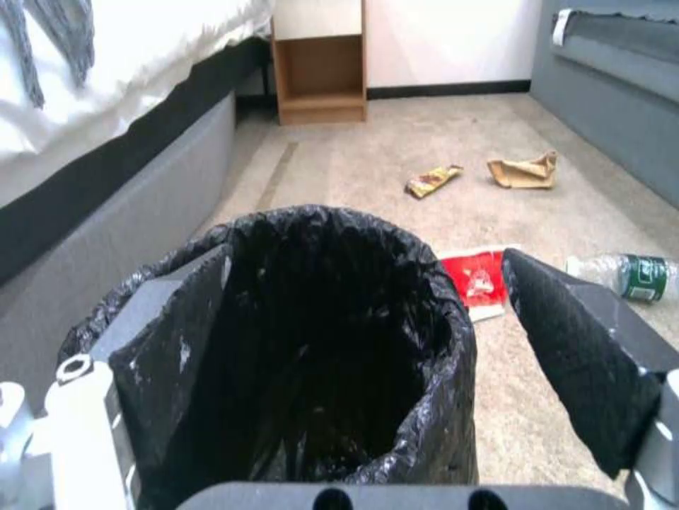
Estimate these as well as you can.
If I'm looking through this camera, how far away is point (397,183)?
106.2 cm.
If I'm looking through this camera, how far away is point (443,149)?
123.1 cm.
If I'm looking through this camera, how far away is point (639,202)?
88.8 cm.
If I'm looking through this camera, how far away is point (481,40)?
165.0 cm.
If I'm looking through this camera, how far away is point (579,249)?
75.9 cm.
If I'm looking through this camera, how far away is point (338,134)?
141.5 cm.
